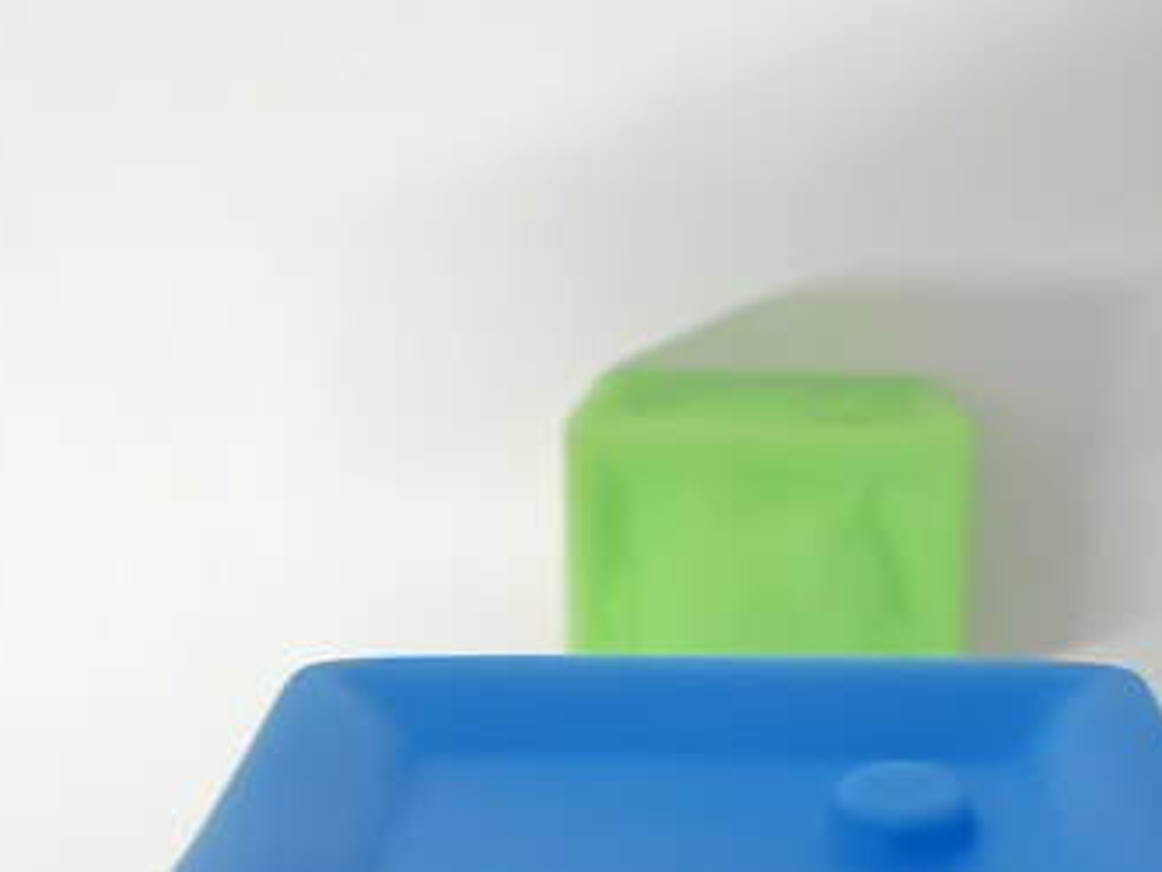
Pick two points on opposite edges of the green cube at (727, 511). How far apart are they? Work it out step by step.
Physical span ≈ 5.1 cm
Edges: (572, 511), (967, 511)
Span in the image = 967 - 572 = 395 px
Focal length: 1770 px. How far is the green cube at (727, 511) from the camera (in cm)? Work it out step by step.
Distance = focal length · physical span / span in the image = 1770 · 5.1 / 395 = 22.9 cm
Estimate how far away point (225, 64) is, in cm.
26.1
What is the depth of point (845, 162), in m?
0.27
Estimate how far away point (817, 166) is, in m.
0.27
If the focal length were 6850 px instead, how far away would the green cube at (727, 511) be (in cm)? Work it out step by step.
Distance = focal length · physical span / span in the image = 6850 · 5.1 / 395 = 88.4 cm
